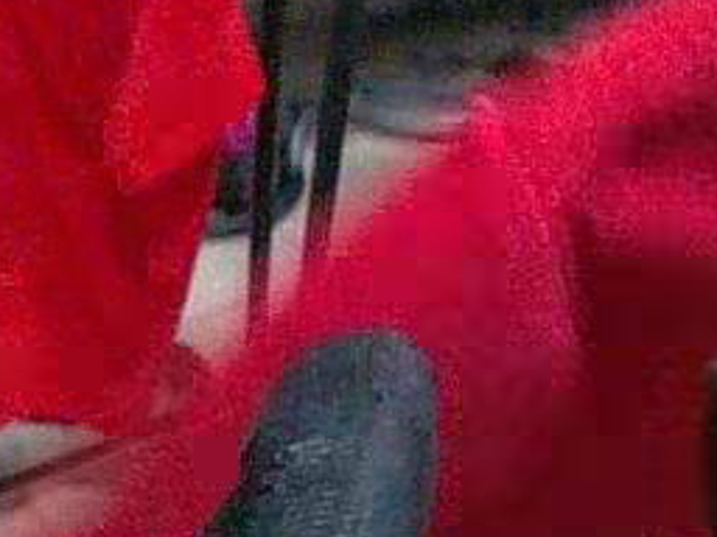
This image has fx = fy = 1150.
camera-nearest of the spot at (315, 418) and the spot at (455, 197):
The spot at (315, 418).
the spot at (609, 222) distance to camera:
10.5 cm.
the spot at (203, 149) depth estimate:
90.2 cm.
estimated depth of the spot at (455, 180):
10.4 cm.
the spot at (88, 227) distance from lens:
96.3 cm.
